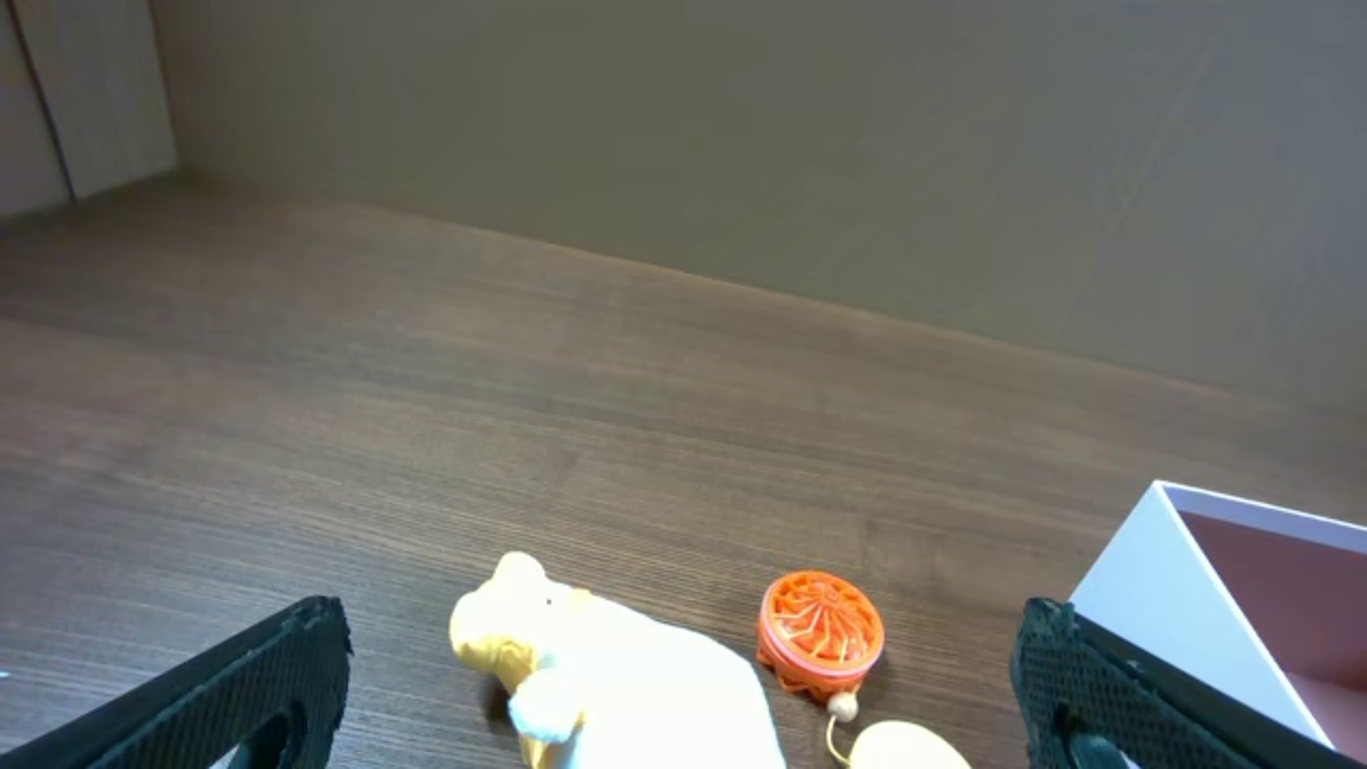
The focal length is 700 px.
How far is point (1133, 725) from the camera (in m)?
0.071
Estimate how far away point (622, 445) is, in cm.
40.4
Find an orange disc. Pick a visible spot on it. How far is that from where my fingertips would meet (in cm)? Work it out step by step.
Where the fingertips would meet: pixel (679, 631), depth ~ 9.5 cm
Orange disc: pixel (819, 618), depth ~ 28.9 cm
Forward = object depth - fingertip depth = 28.9 - 9.5 = 19.4 cm
Right of the fingertips ~ 5.6 cm
Down from the fingertips ~ 6.3 cm
Total distance = sqrt(forward**2 + right**2 + down**2) = sqrt(19.4**2 + 5.6**2 + 6.3**2) = 21.2 cm
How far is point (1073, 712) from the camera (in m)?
0.081
